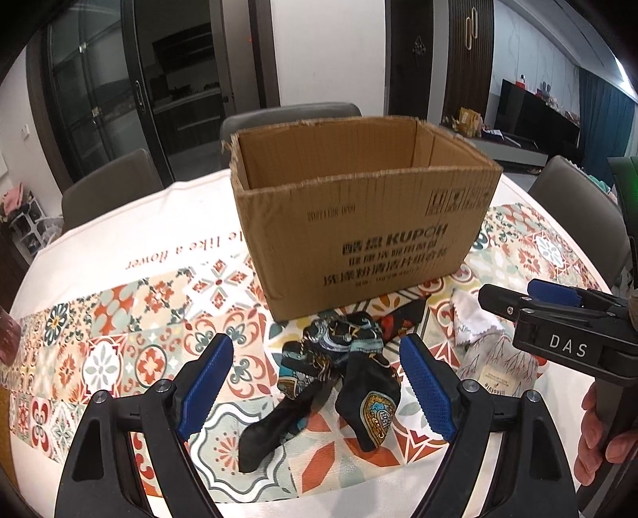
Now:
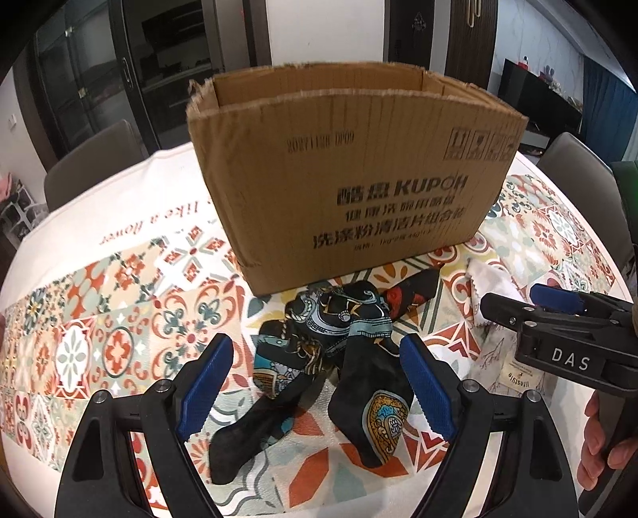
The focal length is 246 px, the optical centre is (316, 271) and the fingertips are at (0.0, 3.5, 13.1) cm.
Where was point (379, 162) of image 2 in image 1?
[375, 222]
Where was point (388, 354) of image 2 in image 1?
[379, 365]
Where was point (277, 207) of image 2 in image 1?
[298, 257]
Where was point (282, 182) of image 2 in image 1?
[303, 241]
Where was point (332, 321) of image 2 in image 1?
[338, 341]
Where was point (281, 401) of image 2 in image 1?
[299, 401]
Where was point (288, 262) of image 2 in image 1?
[303, 295]
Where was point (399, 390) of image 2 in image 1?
[389, 392]
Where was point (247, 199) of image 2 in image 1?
[276, 252]
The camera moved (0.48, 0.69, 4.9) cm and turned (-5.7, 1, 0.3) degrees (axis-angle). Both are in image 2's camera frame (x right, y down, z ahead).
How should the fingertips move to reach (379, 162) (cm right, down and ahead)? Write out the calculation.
In image 1: (375, 222)
Lens distortion: too large to triangulate
Depth ≈ 12.1 cm
Right of the camera ≈ 3.5 cm
Down from the camera ≈ -5.9 cm
From the fingertips = (right, down, depth) − fingertips = (3.5, -5.9, 12.1) − (0.0, 3.5, 13.1) = (3.5, -9.4, -1.0) cm
Between the fingers? no
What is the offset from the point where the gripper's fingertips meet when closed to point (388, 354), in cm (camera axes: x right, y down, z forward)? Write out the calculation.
In image 1: (379, 365)
Lens distortion: too large to triangulate
Depth ≈ 12.0 cm
Right of the camera ≈ 3.8 cm
Down from the camera ≈ 4.4 cm
From the fingertips = (right, down, depth) − fingertips = (3.8, 4.4, 12.0) − (0.0, 3.5, 13.1) = (3.8, 0.9, -1.1) cm
Between the fingers? maybe
